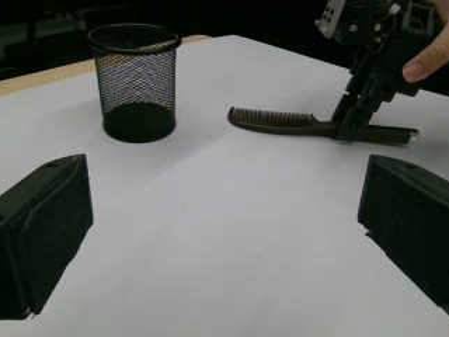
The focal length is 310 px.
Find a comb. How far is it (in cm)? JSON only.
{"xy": [261, 121], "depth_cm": 37.1}
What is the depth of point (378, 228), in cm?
9.1
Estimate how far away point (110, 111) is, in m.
0.311
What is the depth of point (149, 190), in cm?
27.1
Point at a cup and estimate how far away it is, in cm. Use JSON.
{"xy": [131, 93], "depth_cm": 29.1}
